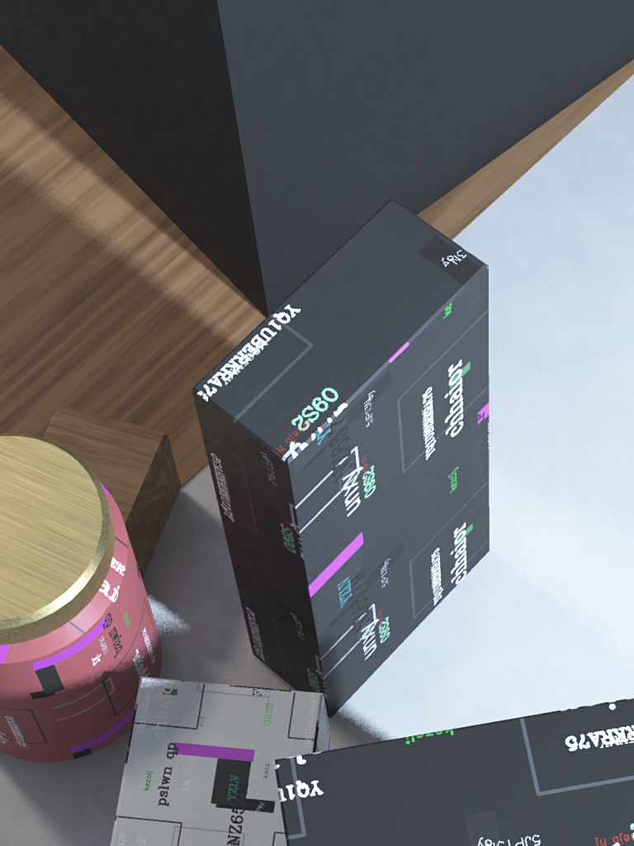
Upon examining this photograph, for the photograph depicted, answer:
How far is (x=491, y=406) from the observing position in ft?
2.636

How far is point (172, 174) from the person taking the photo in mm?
816

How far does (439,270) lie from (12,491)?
0.499ft

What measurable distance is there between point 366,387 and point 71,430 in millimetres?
187

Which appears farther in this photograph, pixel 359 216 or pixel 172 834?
pixel 359 216

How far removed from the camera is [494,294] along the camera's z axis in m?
0.827

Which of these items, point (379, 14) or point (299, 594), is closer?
point (299, 594)

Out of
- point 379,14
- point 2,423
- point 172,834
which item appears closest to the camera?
point 172,834

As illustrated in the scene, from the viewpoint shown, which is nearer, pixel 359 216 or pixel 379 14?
pixel 379 14

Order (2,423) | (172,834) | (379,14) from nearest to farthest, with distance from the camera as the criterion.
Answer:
(172,834)
(379,14)
(2,423)

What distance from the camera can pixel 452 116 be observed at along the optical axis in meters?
0.813

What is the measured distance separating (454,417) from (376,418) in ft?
0.176

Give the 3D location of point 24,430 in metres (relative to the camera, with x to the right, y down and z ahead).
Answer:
(-0.107, 0.003, 0.811)

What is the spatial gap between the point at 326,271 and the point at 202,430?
57 mm

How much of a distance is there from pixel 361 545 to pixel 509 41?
8.87 inches

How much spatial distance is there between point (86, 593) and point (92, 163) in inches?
10.11

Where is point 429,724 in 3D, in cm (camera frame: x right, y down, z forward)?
(3.8, 10.1, 74.4)

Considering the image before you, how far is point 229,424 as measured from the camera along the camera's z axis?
1.981 ft

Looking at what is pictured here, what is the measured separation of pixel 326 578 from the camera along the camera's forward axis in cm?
66.5

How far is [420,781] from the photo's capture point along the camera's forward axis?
1.815 feet

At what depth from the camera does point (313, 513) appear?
2.055 feet

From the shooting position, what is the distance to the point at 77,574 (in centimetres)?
65.9

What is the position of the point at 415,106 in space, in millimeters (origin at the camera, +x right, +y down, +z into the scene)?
(35, -113, 790)
